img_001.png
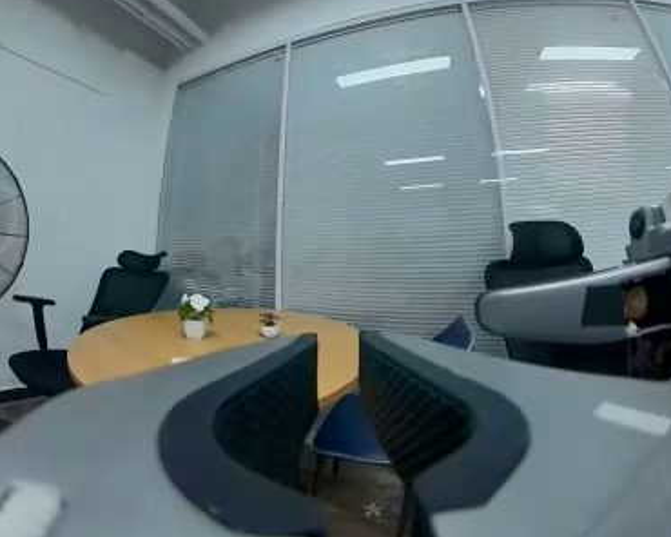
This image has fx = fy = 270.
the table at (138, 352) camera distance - 2.3 ft
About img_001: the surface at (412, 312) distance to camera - 4.1 ft
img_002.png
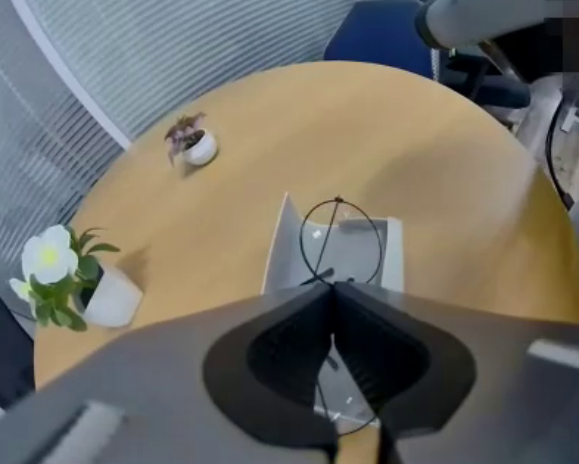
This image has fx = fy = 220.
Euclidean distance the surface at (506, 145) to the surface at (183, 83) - 2.7 ft
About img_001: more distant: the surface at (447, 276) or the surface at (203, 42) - The surface at (203, 42)
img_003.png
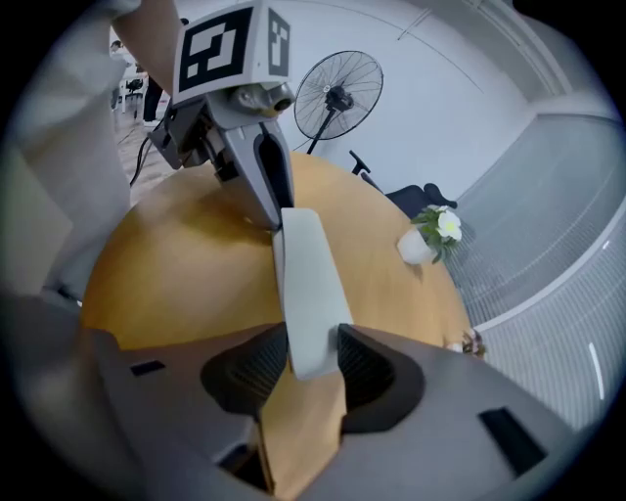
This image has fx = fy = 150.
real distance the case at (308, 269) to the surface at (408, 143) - 5.2 ft
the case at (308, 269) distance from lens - 0.5 ft
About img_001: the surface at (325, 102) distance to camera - 4.4 ft
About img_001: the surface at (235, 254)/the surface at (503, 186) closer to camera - The surface at (503, 186)
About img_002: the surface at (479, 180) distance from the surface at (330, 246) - 0.6 ft
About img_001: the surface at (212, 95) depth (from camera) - 5.3 ft
